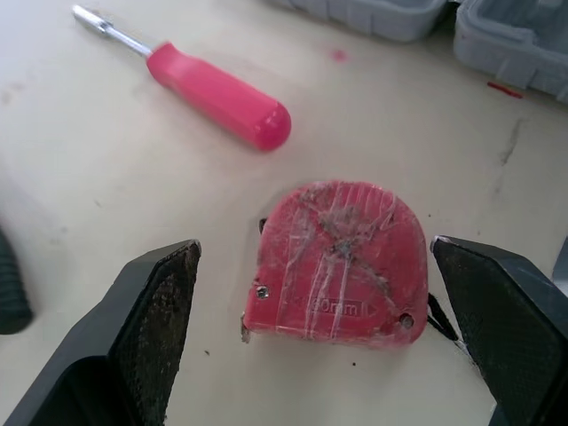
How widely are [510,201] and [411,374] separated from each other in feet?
0.24

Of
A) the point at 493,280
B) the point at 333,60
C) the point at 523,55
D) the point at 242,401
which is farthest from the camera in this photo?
the point at 333,60

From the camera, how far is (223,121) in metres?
0.15

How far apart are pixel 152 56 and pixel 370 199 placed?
0.13 meters

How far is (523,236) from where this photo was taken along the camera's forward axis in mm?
120

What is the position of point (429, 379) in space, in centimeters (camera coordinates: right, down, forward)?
(4.3, 4.9, 10.3)

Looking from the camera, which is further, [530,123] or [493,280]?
[530,123]

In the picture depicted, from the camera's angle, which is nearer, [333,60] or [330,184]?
[330,184]

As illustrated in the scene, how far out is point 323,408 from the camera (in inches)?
4.08

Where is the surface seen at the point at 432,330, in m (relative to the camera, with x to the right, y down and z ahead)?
(0.046, 0.037, 0.110)

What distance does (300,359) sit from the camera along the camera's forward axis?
0.11 meters

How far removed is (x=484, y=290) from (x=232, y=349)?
0.08 m

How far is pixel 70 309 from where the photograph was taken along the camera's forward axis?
128 mm

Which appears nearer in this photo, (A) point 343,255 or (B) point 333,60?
(A) point 343,255

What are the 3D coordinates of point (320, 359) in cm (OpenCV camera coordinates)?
(1.1, 4.6, 11.0)

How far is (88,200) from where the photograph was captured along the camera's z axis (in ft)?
0.49

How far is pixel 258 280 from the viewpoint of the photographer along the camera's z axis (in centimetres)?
10.7

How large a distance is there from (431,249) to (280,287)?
0.05 meters

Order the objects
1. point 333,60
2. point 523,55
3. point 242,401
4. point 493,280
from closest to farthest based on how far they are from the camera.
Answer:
point 493,280, point 242,401, point 523,55, point 333,60

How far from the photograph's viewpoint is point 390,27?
6.42 inches

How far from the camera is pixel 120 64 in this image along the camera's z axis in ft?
0.62

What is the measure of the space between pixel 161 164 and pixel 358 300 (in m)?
0.10

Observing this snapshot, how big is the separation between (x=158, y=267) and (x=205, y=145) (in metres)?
0.09
